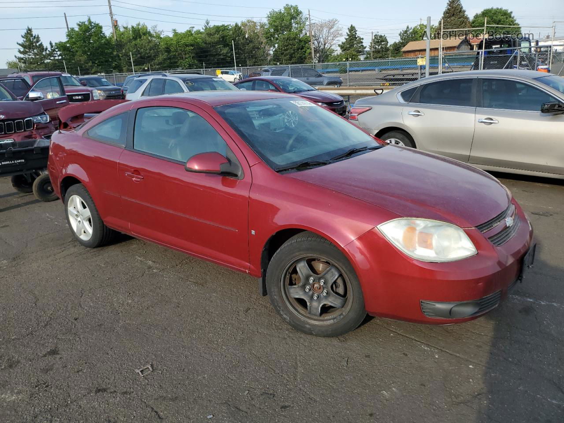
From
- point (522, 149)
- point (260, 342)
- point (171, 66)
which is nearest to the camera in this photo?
point (260, 342)

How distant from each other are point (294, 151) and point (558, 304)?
7.23 ft

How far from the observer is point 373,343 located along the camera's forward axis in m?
3.10

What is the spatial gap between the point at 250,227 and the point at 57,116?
11.3m

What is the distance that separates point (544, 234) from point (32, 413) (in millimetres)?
4664

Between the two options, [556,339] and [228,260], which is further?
[228,260]

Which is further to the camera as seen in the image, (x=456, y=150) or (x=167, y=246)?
(x=456, y=150)

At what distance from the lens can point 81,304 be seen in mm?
3775

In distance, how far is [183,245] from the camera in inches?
153

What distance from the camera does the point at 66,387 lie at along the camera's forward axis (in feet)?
9.09

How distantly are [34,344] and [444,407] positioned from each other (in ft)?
8.55

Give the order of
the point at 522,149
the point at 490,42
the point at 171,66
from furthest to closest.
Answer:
the point at 171,66, the point at 490,42, the point at 522,149

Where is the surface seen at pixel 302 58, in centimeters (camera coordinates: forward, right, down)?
(7700, 319, -2433)

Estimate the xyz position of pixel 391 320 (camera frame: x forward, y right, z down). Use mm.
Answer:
(3410, 770, 767)

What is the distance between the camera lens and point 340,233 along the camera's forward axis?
288cm

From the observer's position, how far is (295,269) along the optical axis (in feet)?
10.6

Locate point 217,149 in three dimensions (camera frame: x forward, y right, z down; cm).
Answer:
(357, -47, -46)

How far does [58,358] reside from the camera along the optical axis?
10.1ft

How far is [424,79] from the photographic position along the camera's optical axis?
7324 mm

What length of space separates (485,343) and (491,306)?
355 mm

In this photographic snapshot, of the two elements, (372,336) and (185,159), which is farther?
(185,159)

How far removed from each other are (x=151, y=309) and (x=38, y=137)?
18.6 feet

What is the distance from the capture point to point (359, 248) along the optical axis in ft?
9.28
